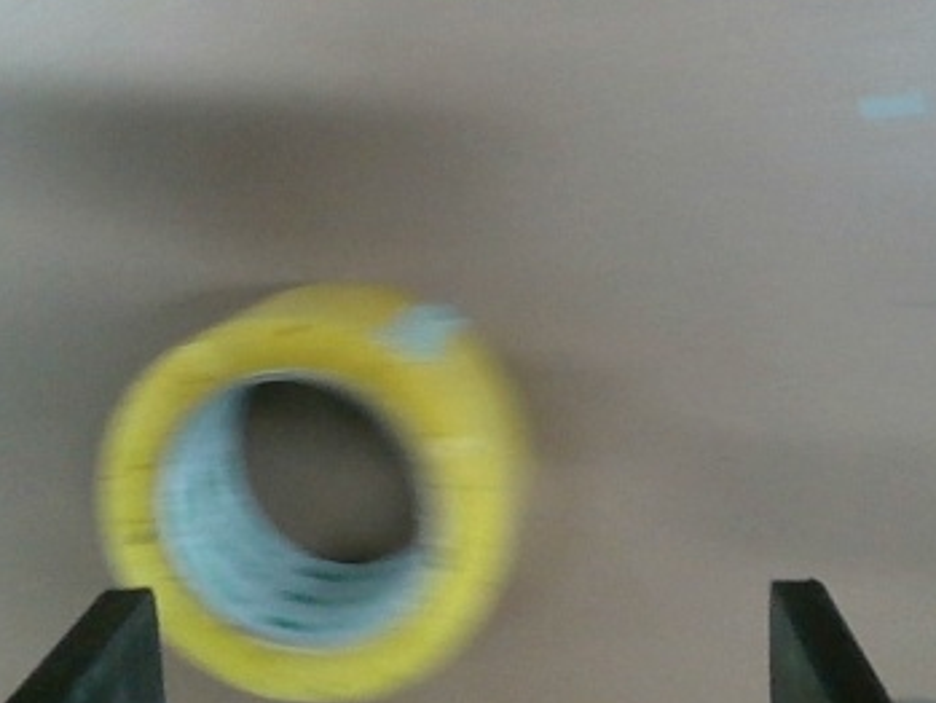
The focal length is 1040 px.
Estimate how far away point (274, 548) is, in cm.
31.9
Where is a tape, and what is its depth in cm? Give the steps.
Position in the image: (282, 621)
Edge pixels: (230, 321), (418, 677)
Span in the image = √((418 − 230)² + (677 − 321)²) = 403 px
True span ≈ 10.6 cm
Depth = focal length × true span ÷ span in the image = 1040 × 10.6 ÷ 403 = 27.4 cm
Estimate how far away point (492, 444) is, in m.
0.282
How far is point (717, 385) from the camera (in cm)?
30.8
